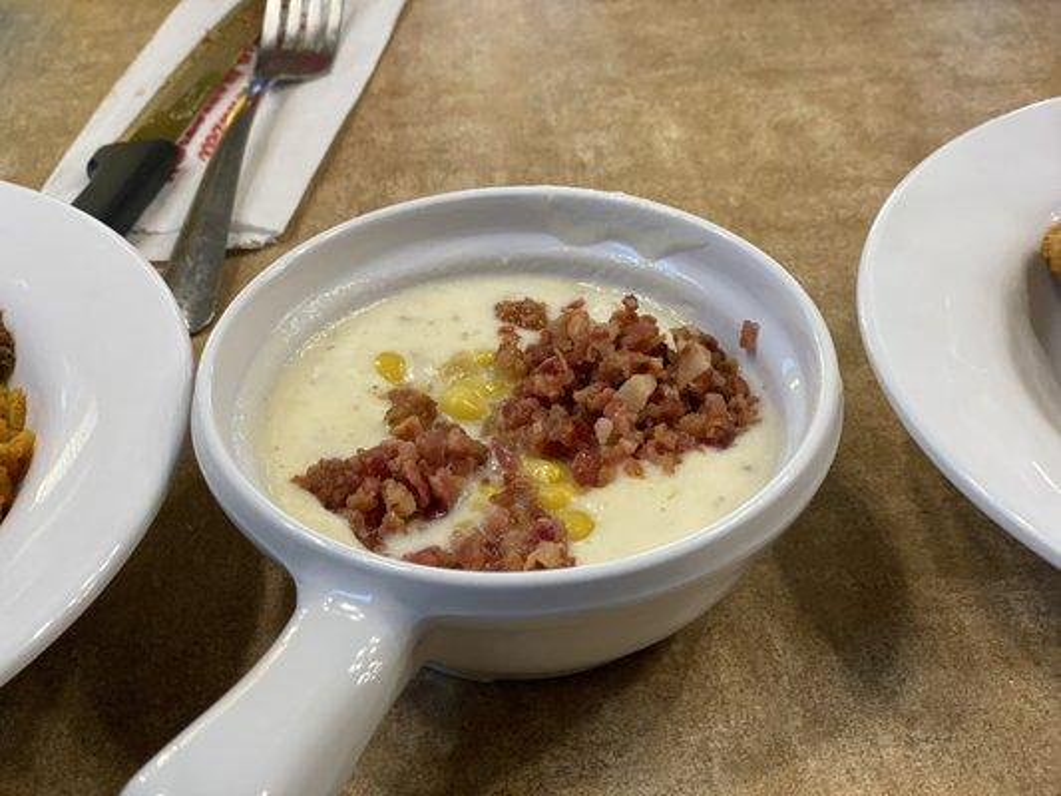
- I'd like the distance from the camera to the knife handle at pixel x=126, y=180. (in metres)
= 0.462
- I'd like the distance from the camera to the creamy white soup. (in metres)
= 0.363
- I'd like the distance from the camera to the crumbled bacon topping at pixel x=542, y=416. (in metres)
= 0.337
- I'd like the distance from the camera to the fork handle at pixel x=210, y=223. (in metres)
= 0.452
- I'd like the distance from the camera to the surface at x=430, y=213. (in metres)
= 0.372
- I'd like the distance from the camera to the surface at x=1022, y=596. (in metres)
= 0.344
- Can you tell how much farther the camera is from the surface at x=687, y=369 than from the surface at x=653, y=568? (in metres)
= 0.054
